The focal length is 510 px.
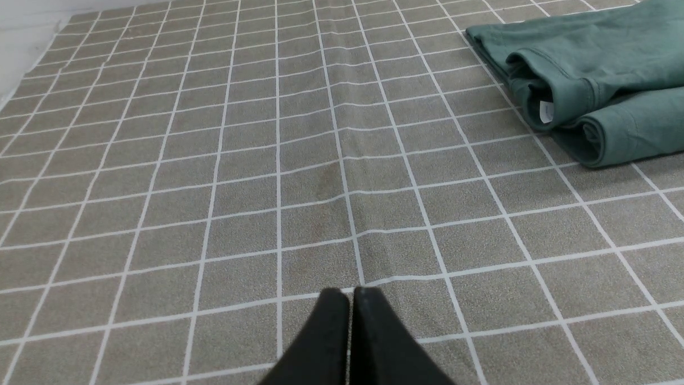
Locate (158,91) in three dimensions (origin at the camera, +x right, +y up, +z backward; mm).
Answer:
(-175, 96, -485)

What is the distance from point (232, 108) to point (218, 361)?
0.25 meters

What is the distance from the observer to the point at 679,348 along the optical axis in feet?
0.77

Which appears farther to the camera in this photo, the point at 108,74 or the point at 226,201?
the point at 108,74

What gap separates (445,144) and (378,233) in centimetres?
10.4

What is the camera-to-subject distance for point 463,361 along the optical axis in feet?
0.78

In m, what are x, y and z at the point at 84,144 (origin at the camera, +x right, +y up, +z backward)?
(-0.214, 0.040, -0.423)

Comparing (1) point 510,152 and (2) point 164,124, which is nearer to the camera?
(1) point 510,152

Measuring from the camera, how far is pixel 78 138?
1.417 feet

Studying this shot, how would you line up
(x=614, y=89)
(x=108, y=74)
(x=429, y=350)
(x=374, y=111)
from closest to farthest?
(x=429, y=350) < (x=614, y=89) < (x=374, y=111) < (x=108, y=74)

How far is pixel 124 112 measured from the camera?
18.10 inches

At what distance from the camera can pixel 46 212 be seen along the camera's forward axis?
35.8 centimetres

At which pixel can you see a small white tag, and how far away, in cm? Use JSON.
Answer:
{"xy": [545, 111], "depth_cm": 35.4}

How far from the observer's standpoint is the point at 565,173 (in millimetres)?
334

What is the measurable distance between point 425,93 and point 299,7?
0.849ft

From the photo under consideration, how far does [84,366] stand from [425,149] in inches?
9.99

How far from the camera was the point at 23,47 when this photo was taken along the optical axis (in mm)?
600

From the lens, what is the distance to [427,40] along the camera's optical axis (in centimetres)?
51.3
